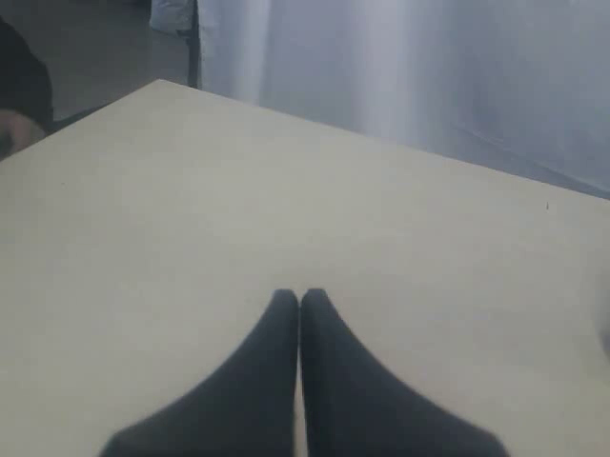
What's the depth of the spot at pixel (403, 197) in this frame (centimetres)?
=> Around 54.7cm.
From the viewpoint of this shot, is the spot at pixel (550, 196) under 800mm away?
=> yes
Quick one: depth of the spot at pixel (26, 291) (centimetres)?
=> Looks like 32.7cm.
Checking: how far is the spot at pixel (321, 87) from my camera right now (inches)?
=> The depth is 31.8in.
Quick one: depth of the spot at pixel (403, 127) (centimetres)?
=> 79.0cm or so.
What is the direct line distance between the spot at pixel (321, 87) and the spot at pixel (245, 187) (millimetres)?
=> Around 376mm, point to point.
